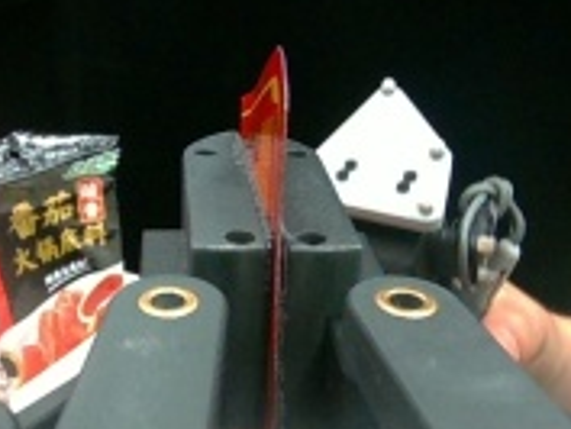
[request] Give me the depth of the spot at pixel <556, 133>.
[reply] ~112.5 centimeters.
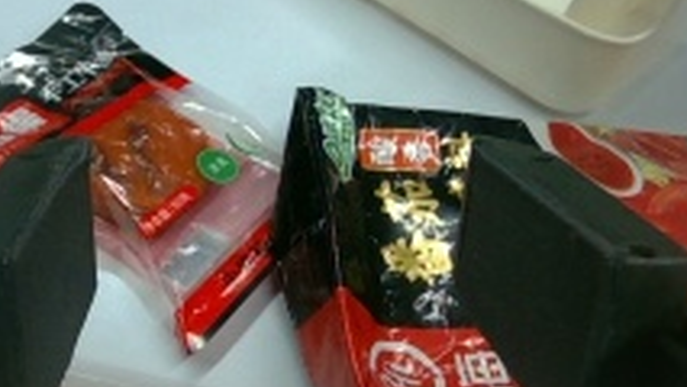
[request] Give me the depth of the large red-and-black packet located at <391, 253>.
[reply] ~26.0 centimeters.
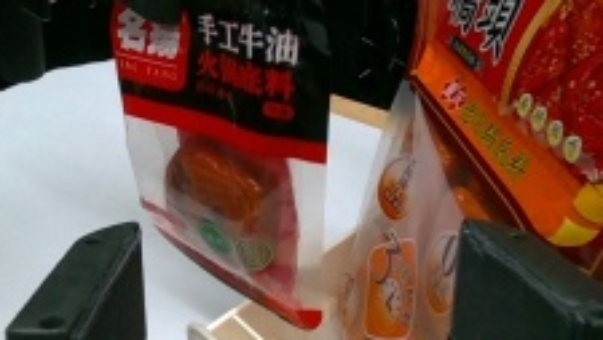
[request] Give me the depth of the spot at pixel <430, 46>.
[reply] ~31.5 centimeters.
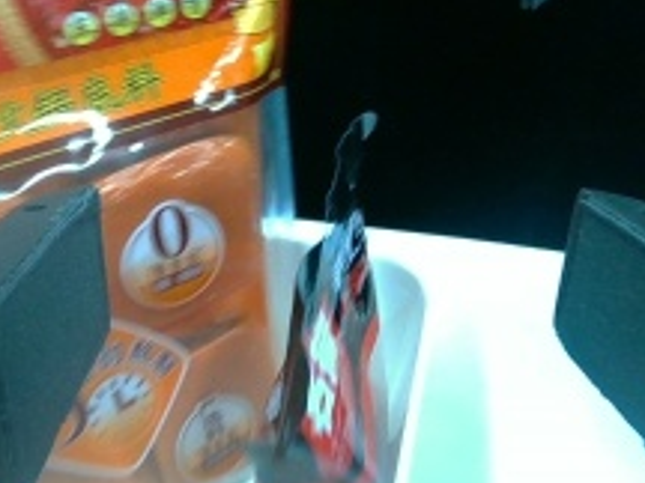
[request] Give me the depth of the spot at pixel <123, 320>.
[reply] ~20.3 centimeters.
